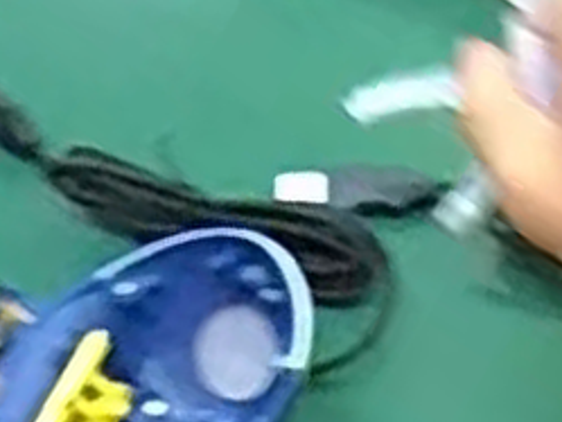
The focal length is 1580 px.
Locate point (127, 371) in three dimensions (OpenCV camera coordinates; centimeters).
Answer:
(-4.2, 4.4, 43.4)

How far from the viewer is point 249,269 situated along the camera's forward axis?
42.7 cm

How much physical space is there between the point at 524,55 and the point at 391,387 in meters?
0.132

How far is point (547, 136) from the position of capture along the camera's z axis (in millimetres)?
348

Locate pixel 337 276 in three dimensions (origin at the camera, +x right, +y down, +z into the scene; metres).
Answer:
(0.016, 0.019, 0.446)

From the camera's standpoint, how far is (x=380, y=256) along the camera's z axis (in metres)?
0.448

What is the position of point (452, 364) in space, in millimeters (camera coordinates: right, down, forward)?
(51, 45, 461)

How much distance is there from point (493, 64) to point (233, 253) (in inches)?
3.74

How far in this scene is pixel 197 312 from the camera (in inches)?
17.07

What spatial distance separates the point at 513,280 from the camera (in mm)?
466

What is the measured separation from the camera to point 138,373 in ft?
1.424

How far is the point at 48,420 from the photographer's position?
41.2 centimetres

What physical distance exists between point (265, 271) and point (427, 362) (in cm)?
6.6

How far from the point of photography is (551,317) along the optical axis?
461 mm

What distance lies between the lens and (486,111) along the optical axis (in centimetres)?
36.5
